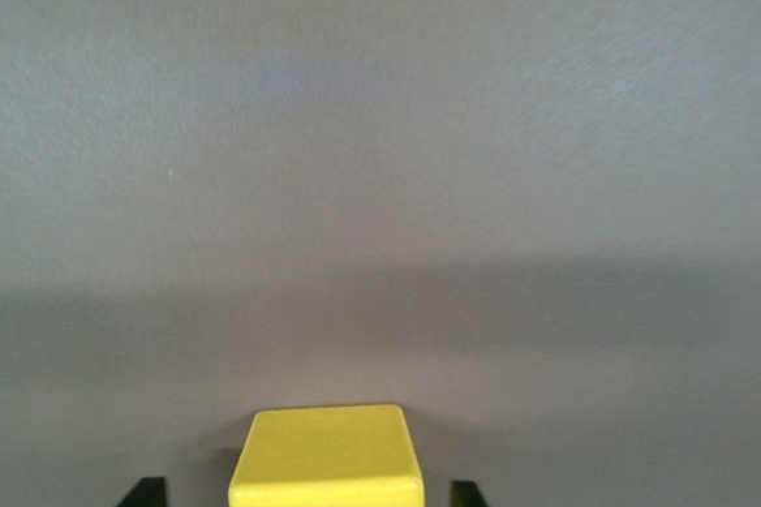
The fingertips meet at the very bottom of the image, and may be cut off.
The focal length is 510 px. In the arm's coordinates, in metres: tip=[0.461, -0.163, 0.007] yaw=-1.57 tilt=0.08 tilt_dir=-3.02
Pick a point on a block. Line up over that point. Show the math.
Block: pixel (329, 501)
Spot straight below the gripper: (314, 495)
Offset right in the picture ~ 0.006 m
Offset up in the picture ~ 0.017 m
Picture right, in the arm's axes = (cos(yaw), sin(yaw)) = (cos(-1.57), sin(-1.57)) = (0.001, -1.000)
Picture up, in the arm's axes = (-sin(yaw), cos(yaw)) = (1.000, 0.001)
Move = offset right * picture right + offset up * picture up = 0.006 * (0.001, -1.000) + 0.017 * (1.000, 0.001) = (0.017, -0.006) m
Target = tip + move = (0.461, -0.163) + (0.017, -0.006) = (0.478, -0.169) m
Length of the move = sqrt(0.017**2 + (-0.006)**2) = 0.018 m
Lined up before the move (within 0.02 m)? 0.018 < 0.02, so yes
